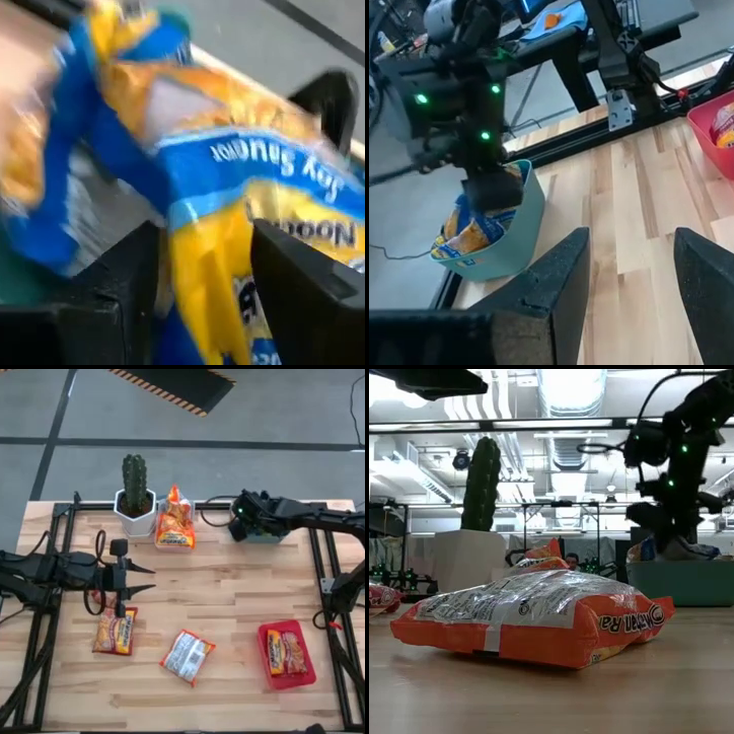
How far forward until the jaws are level with the teal bin located at column 515, row 234?
around 32.2 cm
Is it a move to the right to line the TCP up with the teal bin located at column 515, row 234? Write 1 for yes and 0 for no.
0
